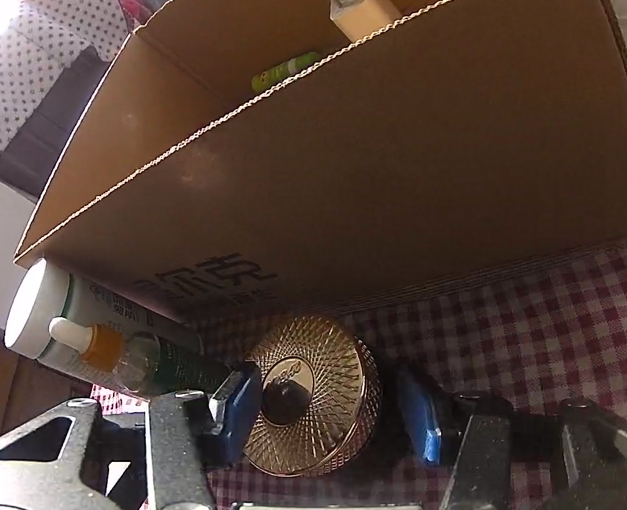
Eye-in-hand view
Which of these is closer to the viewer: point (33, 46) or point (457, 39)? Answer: point (457, 39)
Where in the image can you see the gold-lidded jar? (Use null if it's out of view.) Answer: (309, 395)
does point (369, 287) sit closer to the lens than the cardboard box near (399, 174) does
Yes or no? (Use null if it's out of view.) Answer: No
